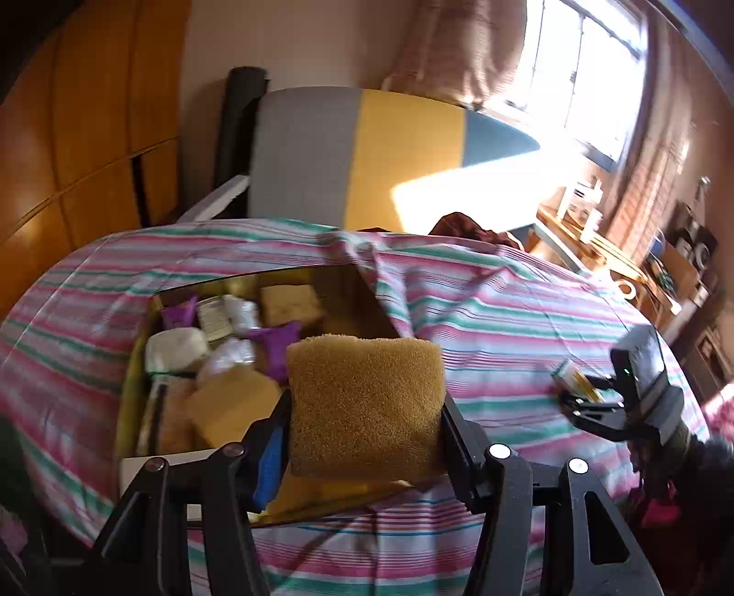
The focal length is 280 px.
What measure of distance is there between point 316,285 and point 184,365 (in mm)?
197

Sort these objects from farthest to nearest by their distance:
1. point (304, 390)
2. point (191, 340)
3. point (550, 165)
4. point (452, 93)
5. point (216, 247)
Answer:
point (550, 165)
point (452, 93)
point (216, 247)
point (191, 340)
point (304, 390)

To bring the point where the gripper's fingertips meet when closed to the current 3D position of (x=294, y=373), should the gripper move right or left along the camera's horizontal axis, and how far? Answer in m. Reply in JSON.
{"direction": "left", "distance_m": 0.025}

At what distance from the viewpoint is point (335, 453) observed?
8.8 cm

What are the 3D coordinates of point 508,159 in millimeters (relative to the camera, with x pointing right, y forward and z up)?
(549, 850, 620)

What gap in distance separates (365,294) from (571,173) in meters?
1.525

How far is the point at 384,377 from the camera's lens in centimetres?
10.0

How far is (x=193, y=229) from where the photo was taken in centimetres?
47.5

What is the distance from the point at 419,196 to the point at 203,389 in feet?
3.113

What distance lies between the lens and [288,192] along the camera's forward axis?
91.3 centimetres

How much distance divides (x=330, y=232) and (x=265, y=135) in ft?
2.117

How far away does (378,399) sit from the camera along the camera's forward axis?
0.317ft

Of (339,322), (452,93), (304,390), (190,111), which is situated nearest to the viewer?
(304,390)

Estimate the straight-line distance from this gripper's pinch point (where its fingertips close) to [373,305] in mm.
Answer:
203

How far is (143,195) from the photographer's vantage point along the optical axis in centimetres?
79.2

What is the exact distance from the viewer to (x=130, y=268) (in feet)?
1.288

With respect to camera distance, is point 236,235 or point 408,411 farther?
point 236,235

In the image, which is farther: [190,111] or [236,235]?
[190,111]

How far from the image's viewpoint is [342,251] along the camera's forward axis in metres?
0.461

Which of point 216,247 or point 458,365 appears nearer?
point 458,365

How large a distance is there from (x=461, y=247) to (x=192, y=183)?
4.296 feet

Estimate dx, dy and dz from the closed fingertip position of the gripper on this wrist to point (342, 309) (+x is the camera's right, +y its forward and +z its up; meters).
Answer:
(-0.030, 0.245, 0.050)

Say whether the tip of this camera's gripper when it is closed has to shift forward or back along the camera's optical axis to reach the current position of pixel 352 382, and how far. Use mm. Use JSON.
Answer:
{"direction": "back", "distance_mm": 32}

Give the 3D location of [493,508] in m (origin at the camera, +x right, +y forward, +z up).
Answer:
(0.031, 0.051, -0.045)

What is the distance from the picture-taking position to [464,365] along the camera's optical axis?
0.327 metres

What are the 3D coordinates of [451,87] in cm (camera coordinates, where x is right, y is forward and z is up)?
(32.8, 75.9, 88.8)
